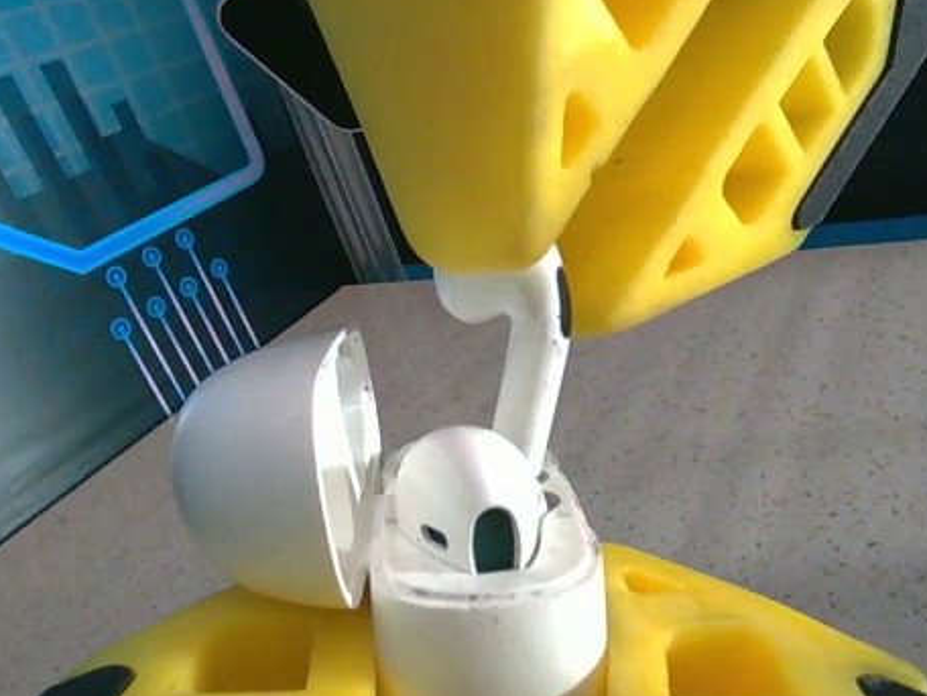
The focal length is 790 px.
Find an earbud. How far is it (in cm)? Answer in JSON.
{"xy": [531, 371], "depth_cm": 8.1}
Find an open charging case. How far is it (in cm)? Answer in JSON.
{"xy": [482, 646], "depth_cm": 5.9}
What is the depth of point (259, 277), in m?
0.763
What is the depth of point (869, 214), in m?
0.598
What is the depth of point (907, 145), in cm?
56.1
